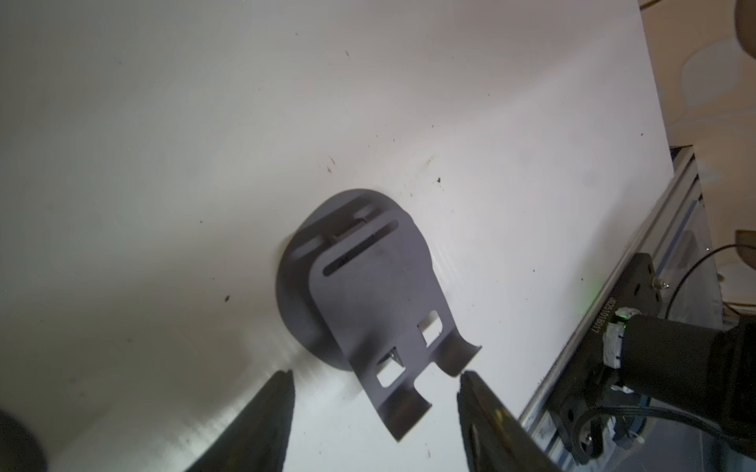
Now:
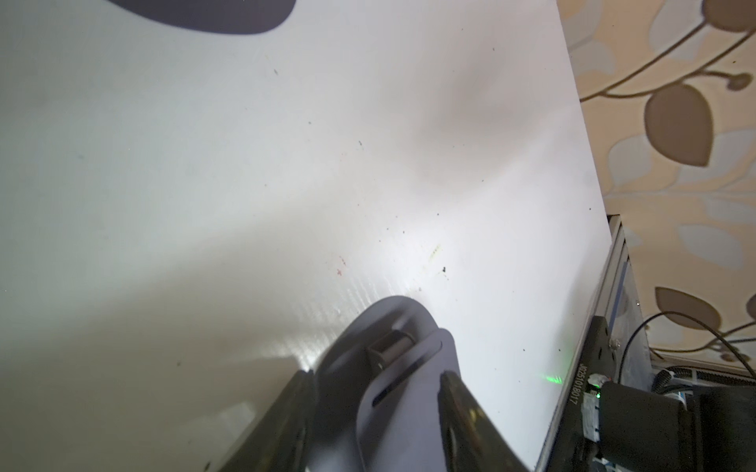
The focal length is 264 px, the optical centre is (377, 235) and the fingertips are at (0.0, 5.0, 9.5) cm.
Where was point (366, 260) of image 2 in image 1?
[356, 162]
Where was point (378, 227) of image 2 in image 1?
[368, 134]
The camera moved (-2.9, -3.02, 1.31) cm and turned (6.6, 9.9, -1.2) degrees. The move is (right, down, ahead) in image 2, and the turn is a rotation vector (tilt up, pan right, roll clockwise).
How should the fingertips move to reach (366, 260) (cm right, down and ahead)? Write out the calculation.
Same point in image 1: (356, 162)
Lens distortion: small, but non-square pixels can throw off triangulation
Depth by eye ≈ 11.9 cm
Right of the camera = (x − centre x) × depth / focal length = (366 − 377) × 11.9 / 264 = -0.5 cm
Down from the camera = (y − centre y) × depth / focal length = (260 − 235) × 11.9 / 264 = 1.1 cm
From the fingertips = (right, down, depth) − fingertips = (-0.5, 1.1, 11.9) − (0.0, 5.0, 9.5) = (-0.5, -3.9, 2.4) cm
Would the fingertips close on that exact spot? no
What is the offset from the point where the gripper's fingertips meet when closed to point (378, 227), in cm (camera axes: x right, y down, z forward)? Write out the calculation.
Same point in image 1: (368, 134)
Lens distortion: small, but non-square pixels can throw off triangulation
Depth by eye ≈ 12.5 cm
Right of the camera = (x − centre x) × depth / focal length = (378 − 377) × 12.5 / 264 = 0.0 cm
Down from the camera = (y − centre y) × depth / focal length = (227 − 235) × 12.5 / 264 = -0.4 cm
From the fingertips = (right, down, depth) − fingertips = (0.0, -0.4, 12.5) − (0.0, 5.0, 9.5) = (0.0, -5.4, 3.0) cm
Would the fingertips close on that exact spot? no
